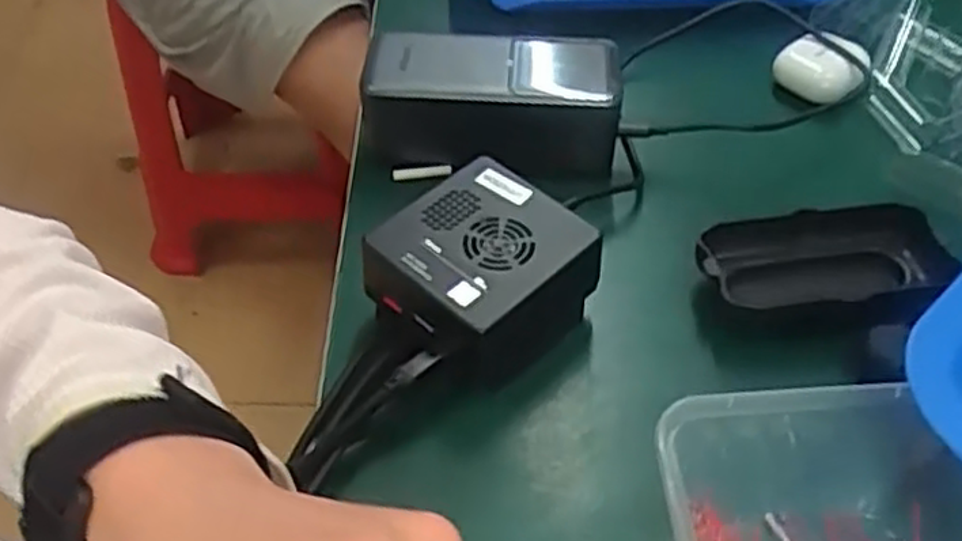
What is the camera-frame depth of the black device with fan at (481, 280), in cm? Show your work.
Edges: (408, 204), (562, 336)
True span across the line of sight ≈ 8.8 cm
Span in the image = √((562 - 408)² + (336 - 204)²) = 203 px
Focal length ≈ 890 px
Depth = focal length · true span / span in the image = 890 · 8.8 / 203 = 38.6 cm
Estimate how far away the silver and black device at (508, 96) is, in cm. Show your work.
Edges: (362, 101), (621, 109)
True span across the line of sight ≈ 13.6 cm
Span in the image = √((621 - 362)² + (109 - 101)²) = 259 px
Depth = focal length · true span / span in the image = 890 · 13.6 / 259 = 46.7 cm
